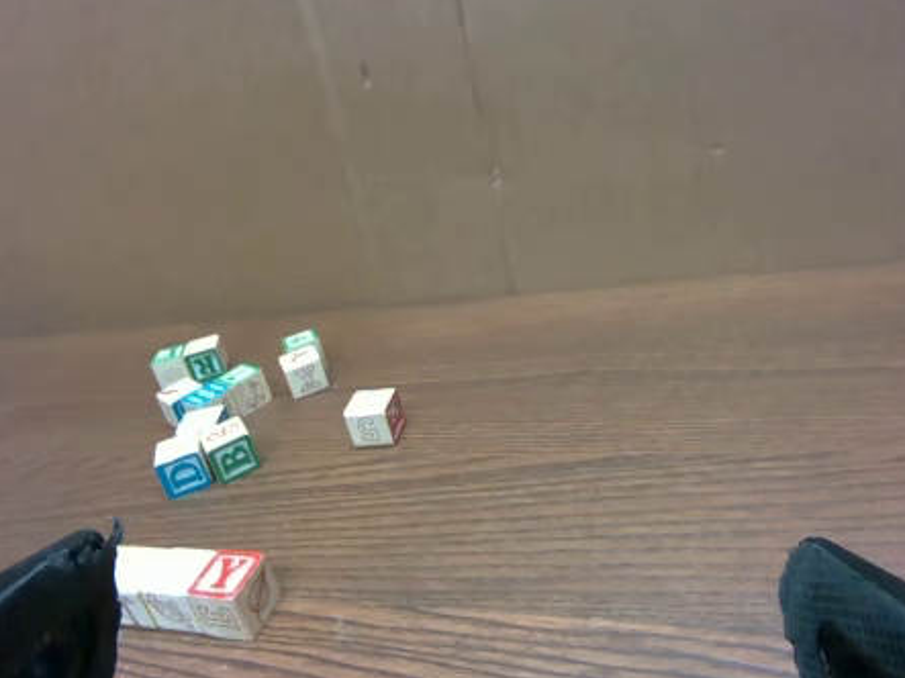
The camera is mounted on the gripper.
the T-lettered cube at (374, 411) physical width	4 centimetres
